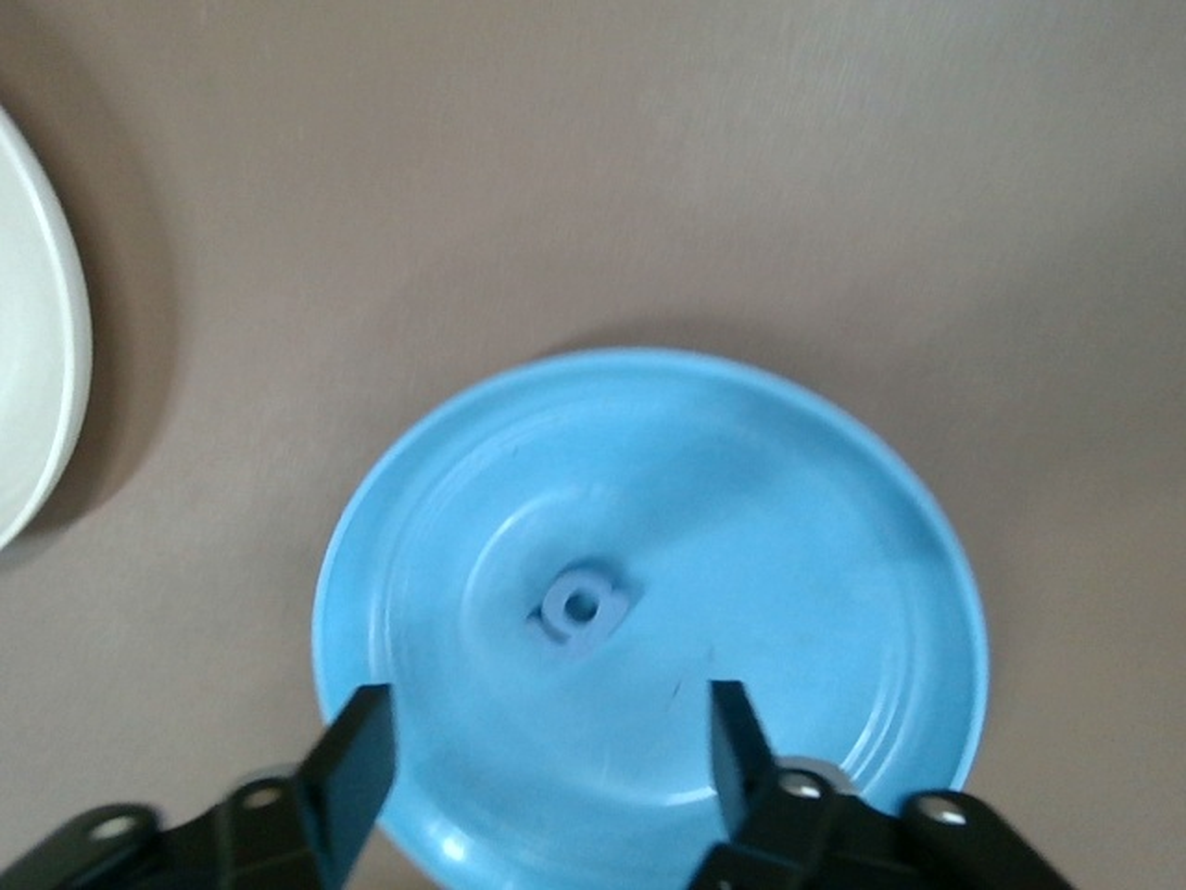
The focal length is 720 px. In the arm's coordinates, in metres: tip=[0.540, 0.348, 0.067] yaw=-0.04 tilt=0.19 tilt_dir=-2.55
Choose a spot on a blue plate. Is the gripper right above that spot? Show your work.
Blue plate: pixel (616, 529)
Spot straight below the gripper: (589, 597)
Error right in the image ≈ 0.008 m
Error up in the image ≈ 0.021 m
Image right, in the arm's axes = (cos(yaw), sin(yaw)) = (cos(-0.04), sin(-0.04)) = (0.999, -0.040)
Image up, in the arm's axes = (-sin(yaw), cos(yaw)) = (0.040, 0.999)
Move = error right × image right + error up × image up = 0.008 × (0.999, -0.040) + 0.021 × (0.040, 0.999) = (0.009, 0.021) m
New position = tip + move = (0.540, 0.348) + (0.009, 0.021) = (0.549, 0.369) m
Length of the move = √(0.009² + 0.021²) = 0.023 m
Lined up (within 0.02 m)? 0.023 ≥ 0.02, so no
